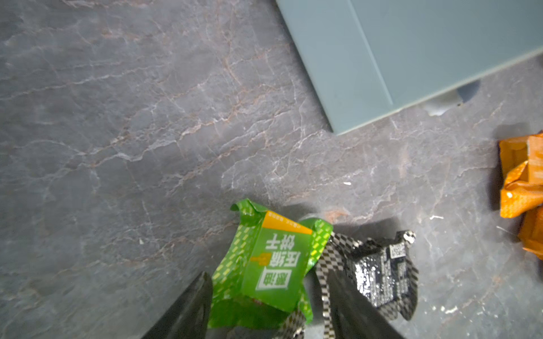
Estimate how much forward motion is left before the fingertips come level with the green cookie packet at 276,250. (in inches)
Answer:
Roughly 0.4 in
